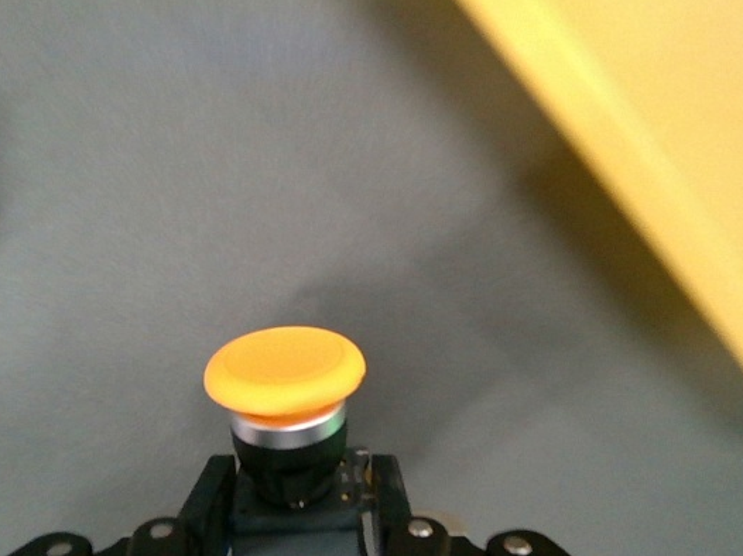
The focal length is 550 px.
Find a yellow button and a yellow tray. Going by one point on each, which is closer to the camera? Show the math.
Yellow button: pixel (274, 373), depth ≈ 13.2 cm
Yellow tray: pixel (644, 55), depth ≈ 17.3 cm
Comparison: 13.2 < 17.3
Closer to the camera: yellow button
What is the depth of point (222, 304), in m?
0.178
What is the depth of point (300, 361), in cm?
13.7
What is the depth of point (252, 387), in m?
0.127
